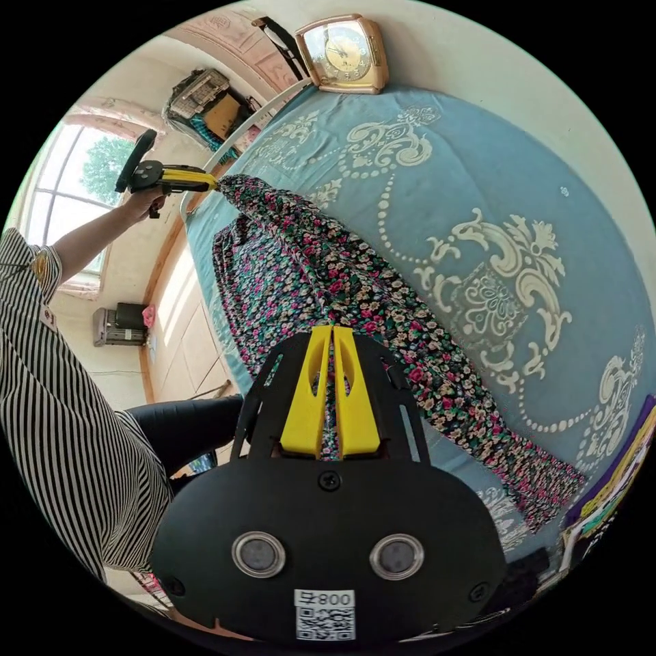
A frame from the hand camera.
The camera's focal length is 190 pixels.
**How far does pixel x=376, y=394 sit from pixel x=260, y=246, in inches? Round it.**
About 13 inches

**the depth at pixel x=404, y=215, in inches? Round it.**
About 9 inches

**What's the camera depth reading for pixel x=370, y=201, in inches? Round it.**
About 9 inches

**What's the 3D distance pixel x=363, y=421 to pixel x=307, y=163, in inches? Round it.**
About 17 inches

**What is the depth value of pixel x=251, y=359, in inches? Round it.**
About 13 inches

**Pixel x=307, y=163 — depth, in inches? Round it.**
About 11 inches

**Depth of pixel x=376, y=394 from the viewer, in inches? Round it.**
About 3 inches

